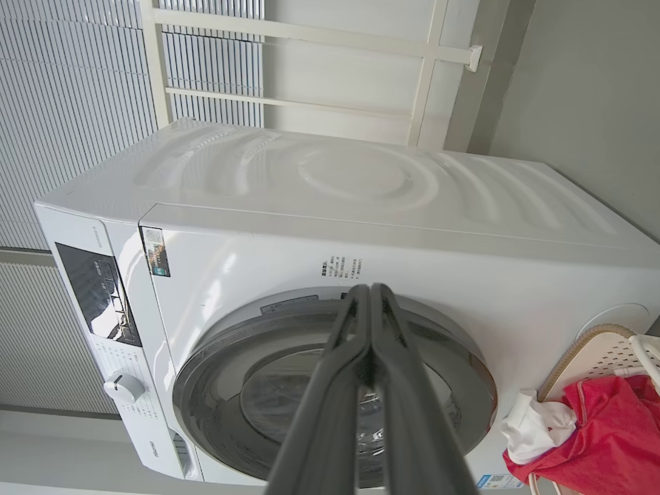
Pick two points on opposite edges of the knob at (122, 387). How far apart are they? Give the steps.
Physical span ~ 5.2 cm
Opposite edges: (109, 377), (137, 398)
Span in the image = sqrt((137 - 109)**2 + (398 - 377)**2) = 35 px
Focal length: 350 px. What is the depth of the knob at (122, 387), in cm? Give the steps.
Depth = focal length * physical span / span in the image = 350 * 5.2 / 35 = 52.0 cm
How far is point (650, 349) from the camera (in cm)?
38.5
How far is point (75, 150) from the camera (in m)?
1.353
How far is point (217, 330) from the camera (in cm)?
44.3
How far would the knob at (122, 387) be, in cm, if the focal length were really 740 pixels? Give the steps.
Depth = focal length * physical span / span in the image = 740 * 5.2 / 35 = 109.9 cm
